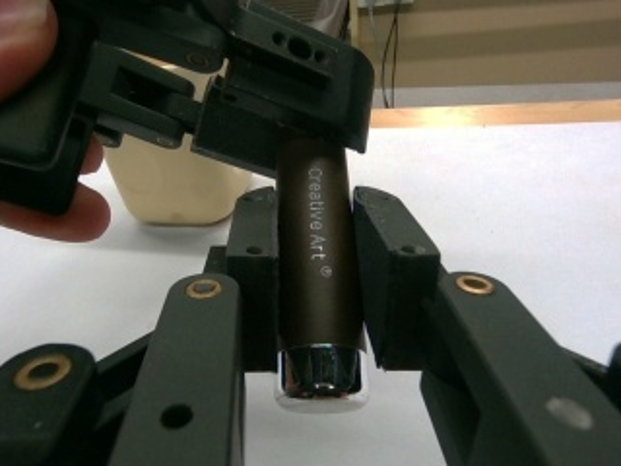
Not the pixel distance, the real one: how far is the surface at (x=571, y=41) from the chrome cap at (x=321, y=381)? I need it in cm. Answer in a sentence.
Measured in 3D, the distance from the surface at (x=571, y=41) to the chrome cap at (x=321, y=381) is 217.1 cm.
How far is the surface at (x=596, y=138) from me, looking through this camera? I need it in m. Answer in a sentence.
The camera is separated from the surface at (x=596, y=138) by 0.342 m.
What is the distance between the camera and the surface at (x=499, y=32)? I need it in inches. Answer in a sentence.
In camera coordinates, the surface at (x=499, y=32) has a depth of 71.4 in.
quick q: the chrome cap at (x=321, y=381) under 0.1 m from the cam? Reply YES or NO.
YES.
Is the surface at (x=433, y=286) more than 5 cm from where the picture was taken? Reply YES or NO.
YES.
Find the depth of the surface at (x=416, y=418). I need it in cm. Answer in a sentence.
The surface at (x=416, y=418) has a depth from the camera of 16.6 cm.
